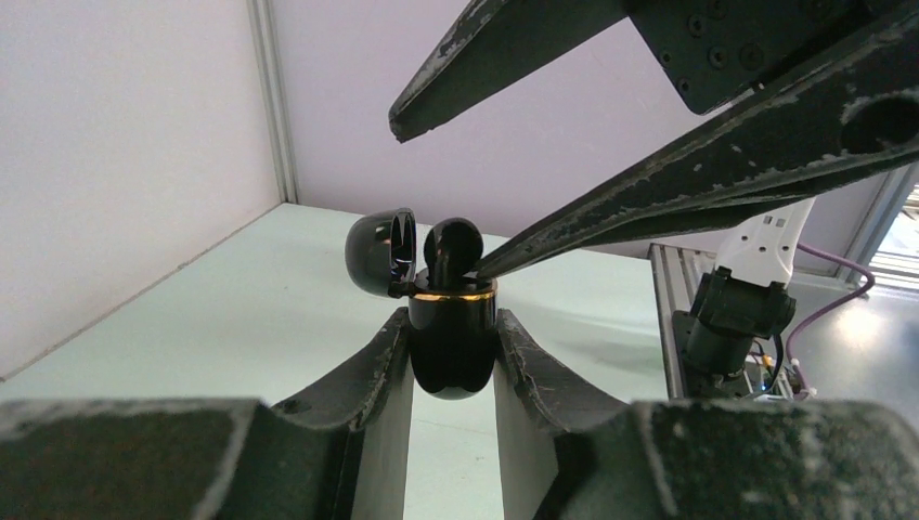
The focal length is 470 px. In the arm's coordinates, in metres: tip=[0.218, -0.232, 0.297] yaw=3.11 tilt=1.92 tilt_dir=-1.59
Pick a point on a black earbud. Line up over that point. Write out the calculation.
Black earbud: at (453, 244)
Where the gripper would land: (457, 320)
Offset right in the image ~ -0.001 m
Offset up in the image ~ -0.018 m, ignoring height (the point only appears above the landing spot because of the viewpoint)
Image right, in the arm's axes = (cos(yaw), sin(yaw)) = (cos(3.11), sin(3.11)) = (-1.000, 0.032)
Image up, in the arm's axes = (-sin(yaw), cos(yaw)) = (-0.032, -1.000)
Move = offset right * image right + offset up * image up = -0.001 * (-1.000, 0.032) + (-0.018) * (-0.032, -1.000) = (0.002, 0.018) m
Target = tip + move = (0.218, -0.232) + (0.002, 0.018) = (0.220, -0.214) m
Length of the move = sqrt(0.002**2 + 0.018**2) = 0.018 m
Lined up before moving (within 0.02 m)? 0.018 < 0.02, so yes
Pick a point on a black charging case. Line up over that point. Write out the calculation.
Black charging case: at (453, 352)
Where the gripper would land: (457, 320)
Offset right in the image ~ -0.001 m
Offset up in the image ~ -0.033 m
Image right, in the arm's axes = (cos(yaw), sin(yaw)) = (cos(3.11), sin(3.11)) = (-1.000, 0.032)
Image up, in the arm's axes = (-sin(yaw), cos(yaw)) = (-0.032, -1.000)
Move = offset right * image right + offset up * image up = -0.001 * (-1.000, 0.032) + (-0.033) * (-0.032, -1.000) = (0.002, 0.033) m
Target = tip + move = (0.218, -0.232) + (0.002, 0.033) = (0.220, -0.199) m
Length of the move = sqrt(0.002**2 + 0.033**2) = 0.033 m
Lined up before moving (within 0.02 m)? 0.033 >= 0.02, so no
